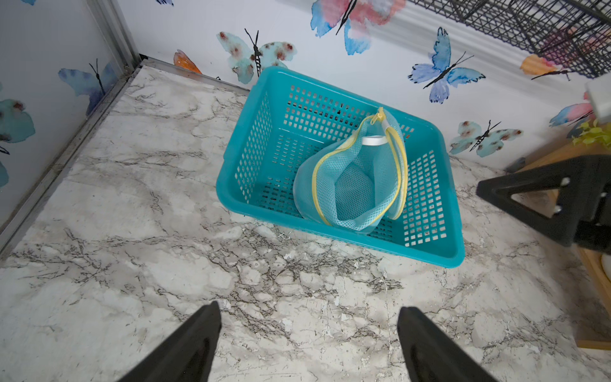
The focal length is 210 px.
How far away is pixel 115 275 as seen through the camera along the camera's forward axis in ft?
0.92

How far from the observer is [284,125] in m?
0.44

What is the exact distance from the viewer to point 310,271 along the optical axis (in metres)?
0.34

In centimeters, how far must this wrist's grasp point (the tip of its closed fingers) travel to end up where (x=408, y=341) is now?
4.2

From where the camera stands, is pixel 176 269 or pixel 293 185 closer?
pixel 176 269

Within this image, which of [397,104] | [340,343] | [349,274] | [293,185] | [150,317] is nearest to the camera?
[150,317]

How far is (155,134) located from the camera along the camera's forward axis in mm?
373

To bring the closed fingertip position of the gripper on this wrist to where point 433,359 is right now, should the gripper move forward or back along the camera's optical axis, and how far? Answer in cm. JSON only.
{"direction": "back", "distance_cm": 2.5}

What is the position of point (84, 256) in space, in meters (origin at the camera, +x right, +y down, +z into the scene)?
(-0.292, 0.074, 0.279)

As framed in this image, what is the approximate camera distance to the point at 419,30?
1.204ft

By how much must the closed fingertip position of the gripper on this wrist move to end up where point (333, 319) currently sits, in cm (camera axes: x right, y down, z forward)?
(3.7, 12.5, 22.7)

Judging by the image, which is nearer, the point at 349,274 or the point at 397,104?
the point at 349,274

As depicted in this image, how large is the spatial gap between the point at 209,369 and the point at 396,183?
0.894 ft

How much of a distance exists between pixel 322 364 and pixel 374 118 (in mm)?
347

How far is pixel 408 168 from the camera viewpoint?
1.455 feet

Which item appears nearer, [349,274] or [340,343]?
[340,343]

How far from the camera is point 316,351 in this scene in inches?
11.81

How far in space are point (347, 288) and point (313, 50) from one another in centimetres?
41.0

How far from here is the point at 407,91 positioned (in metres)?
0.46

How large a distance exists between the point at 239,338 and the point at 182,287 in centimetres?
10.1

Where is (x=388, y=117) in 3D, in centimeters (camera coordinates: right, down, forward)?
(12.3, -11.1, 33.0)

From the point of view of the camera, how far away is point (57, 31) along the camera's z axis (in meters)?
0.34

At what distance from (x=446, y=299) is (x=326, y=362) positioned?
242mm

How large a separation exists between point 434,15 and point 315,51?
203 millimetres

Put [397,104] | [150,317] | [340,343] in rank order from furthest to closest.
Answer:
[397,104] > [340,343] > [150,317]

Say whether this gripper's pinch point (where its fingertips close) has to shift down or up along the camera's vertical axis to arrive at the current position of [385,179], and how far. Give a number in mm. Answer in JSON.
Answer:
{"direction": "up", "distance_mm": 72}

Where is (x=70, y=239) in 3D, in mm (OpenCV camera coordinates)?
(-314, 55, 282)
